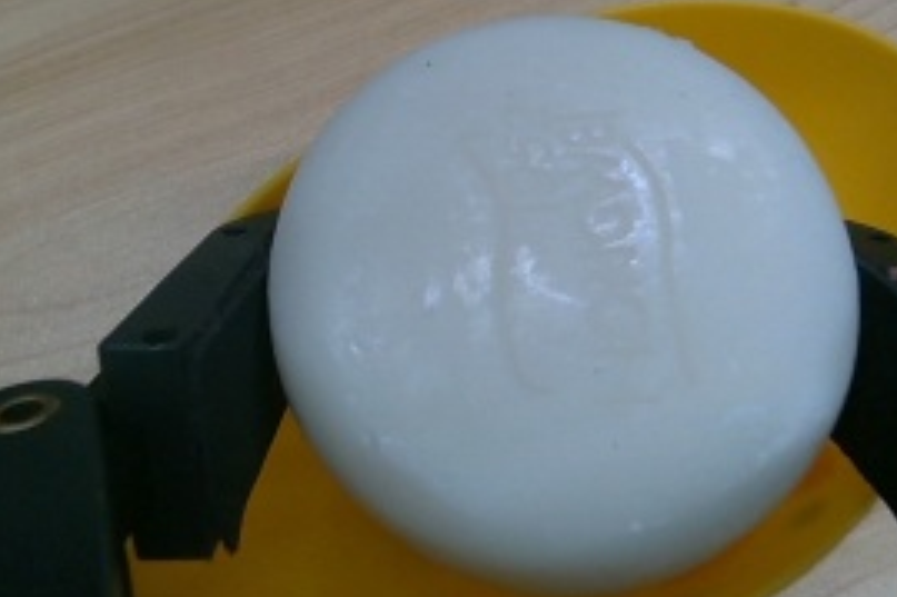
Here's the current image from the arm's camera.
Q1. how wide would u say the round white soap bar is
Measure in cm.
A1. A grasp on the round white soap bar requires a jaw opening of about 5.9 centimetres.

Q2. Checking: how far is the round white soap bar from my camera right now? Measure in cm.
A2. From the lens, the round white soap bar is about 7.0 centimetres away.

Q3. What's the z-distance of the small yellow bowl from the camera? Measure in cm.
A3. The camera depth at the small yellow bowl is 10.9 centimetres.

